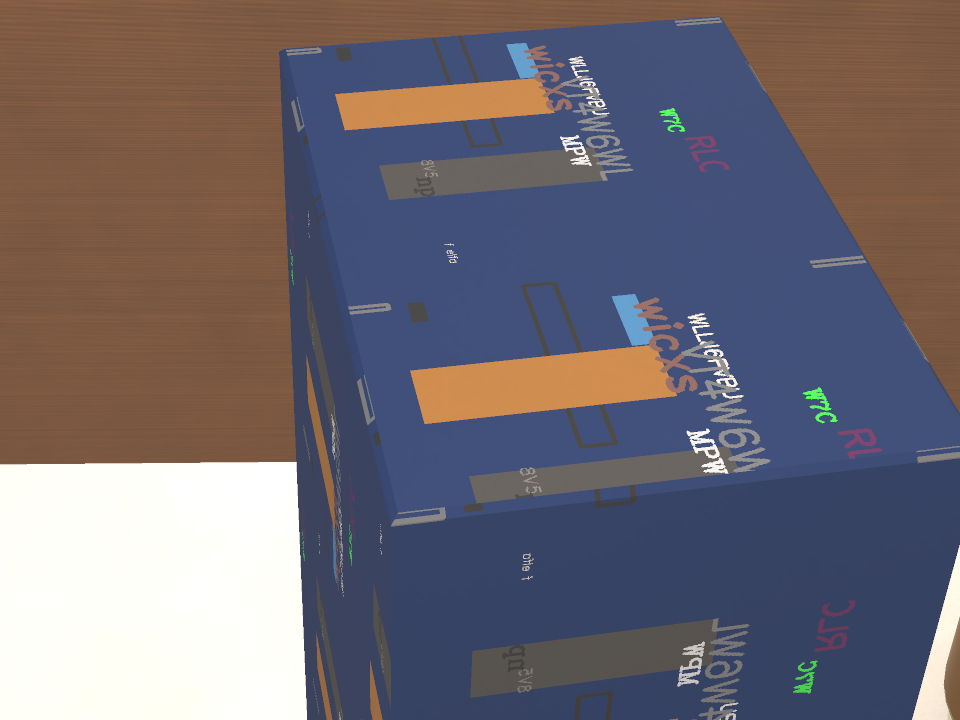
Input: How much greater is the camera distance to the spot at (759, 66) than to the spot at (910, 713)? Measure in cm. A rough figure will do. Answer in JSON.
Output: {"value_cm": 55}
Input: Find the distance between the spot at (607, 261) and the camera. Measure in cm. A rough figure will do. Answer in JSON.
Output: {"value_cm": 21}
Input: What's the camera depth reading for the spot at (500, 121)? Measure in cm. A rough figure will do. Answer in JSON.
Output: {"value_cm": 23}
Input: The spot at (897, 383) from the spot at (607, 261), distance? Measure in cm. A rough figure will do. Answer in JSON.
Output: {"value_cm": 4}
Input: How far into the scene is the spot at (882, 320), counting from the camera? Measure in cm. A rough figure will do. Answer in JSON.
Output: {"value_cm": 20}
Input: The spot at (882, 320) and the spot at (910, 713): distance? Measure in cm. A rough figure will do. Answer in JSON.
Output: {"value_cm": 5}
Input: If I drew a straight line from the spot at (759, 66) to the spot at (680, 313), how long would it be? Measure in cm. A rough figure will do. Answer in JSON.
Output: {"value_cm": 58}
